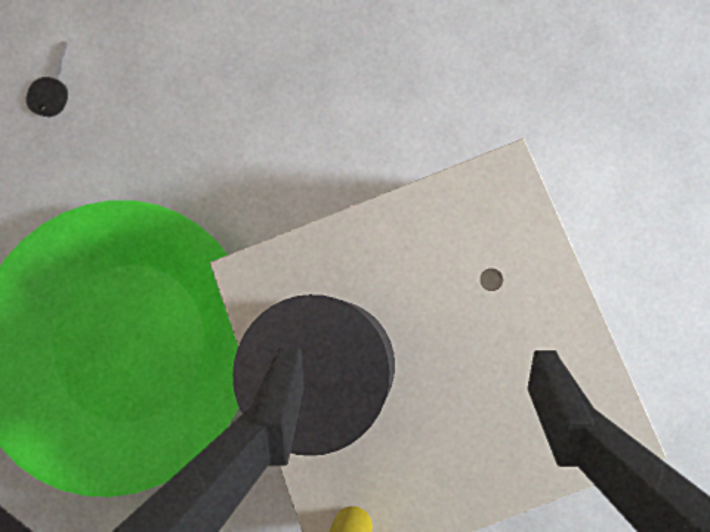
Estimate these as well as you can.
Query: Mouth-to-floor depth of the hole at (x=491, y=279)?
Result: around 7 mm
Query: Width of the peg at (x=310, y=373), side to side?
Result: around 53 mm
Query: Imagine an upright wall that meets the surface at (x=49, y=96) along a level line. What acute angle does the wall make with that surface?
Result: around 89°
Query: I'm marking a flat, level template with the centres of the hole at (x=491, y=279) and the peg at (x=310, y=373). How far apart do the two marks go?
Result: around 74 mm
